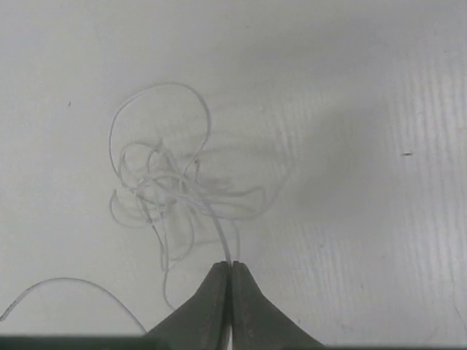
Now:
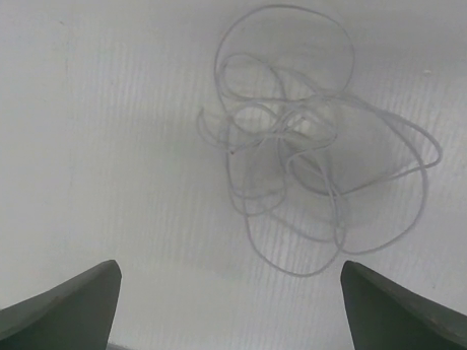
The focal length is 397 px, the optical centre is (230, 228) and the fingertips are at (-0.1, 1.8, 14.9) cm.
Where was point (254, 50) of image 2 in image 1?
[140, 137]
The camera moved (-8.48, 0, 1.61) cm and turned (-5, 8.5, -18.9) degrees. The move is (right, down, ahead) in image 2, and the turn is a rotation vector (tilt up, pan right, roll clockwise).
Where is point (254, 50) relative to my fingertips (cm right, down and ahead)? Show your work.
Match in image 1: (140, 137)
Lens distortion: small
With the camera's turn undone = (140, 137) rotated by (5, -8.5, 18.9) degrees = (116, 59)
Disparity in x = 116 - 254 = -138 px
Pixels from centre = 116 - 230 = -114 px
Depth = (focal length * move right - pixels from centre * move ahead) / disparity = (397 * (-8.48) - (-114) * 1.61) / (-138) = (-3366.56 - (-183.54)) / (-138) = -3183.02 / (-138) = 23.1 cm
Right of the camera = (x - centre x) * depth / focal length = (254 - 230) * 23.1 / 397 = 1.4 cm
Down from the camera = (y - centre y) * depth / focal length = (50 - 228) * 23.1 / 397 = -10.4 cm
From the fingertips = (right, down, depth) - fingertips = (1.4, -10.4, 23.1) - (-0.1, 1.8, 14.9) = (1.5, -12.2, 8.2) cm
Between the fingers? no
